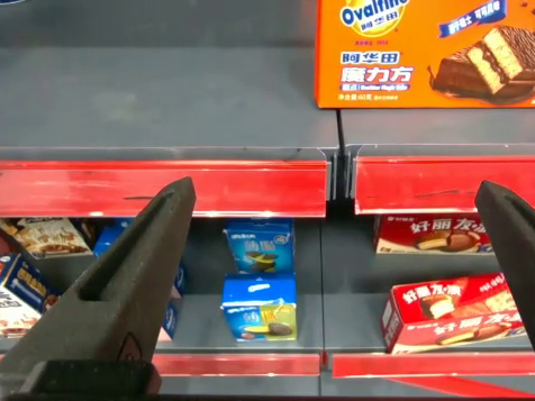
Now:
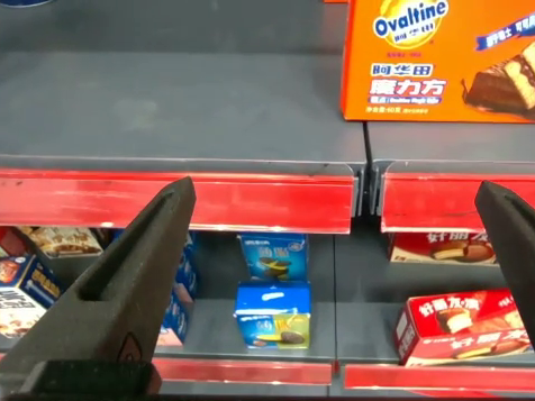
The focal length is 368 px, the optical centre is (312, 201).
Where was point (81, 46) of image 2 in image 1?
[61, 42]
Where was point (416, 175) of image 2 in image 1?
[386, 158]
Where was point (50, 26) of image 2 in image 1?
[29, 23]
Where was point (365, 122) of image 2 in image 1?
[339, 110]
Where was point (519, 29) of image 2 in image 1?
[479, 17]
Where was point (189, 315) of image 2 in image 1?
[178, 310]
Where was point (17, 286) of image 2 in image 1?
[2, 285]
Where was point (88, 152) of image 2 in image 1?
[68, 143]
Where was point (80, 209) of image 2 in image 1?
[61, 199]
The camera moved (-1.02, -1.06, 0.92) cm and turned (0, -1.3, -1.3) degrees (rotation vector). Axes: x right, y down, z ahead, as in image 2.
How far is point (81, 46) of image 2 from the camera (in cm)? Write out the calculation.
Match in image 1: (61, 42)
Lens distortion: small
With the camera's turn undone = (61, 42) rotated by (0, 1.3, 1.3) degrees = (77, 39)
Disparity in y = 39 - 46 = -7 px, too small to triangulate
Estimated depth ~ 33.7 cm
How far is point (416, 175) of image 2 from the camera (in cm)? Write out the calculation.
Match in image 1: (386, 158)
Lens distortion: small
With the camera's turn undone = (386, 158) rotated by (0, 1.3, 1.3) degrees = (396, 160)
Disparity in x = 396 - 416 = -20 px
Pixels from centre = 396 - 312 = 84 px
Depth = (focal length * move right - pixels from centre * move ahead) / disparity = (368 * (-1.02) - 84 * 0.92) / (-20) = (-375.36 - 77.28) / (-20) = -452.64 / (-20) = 22.6 cm
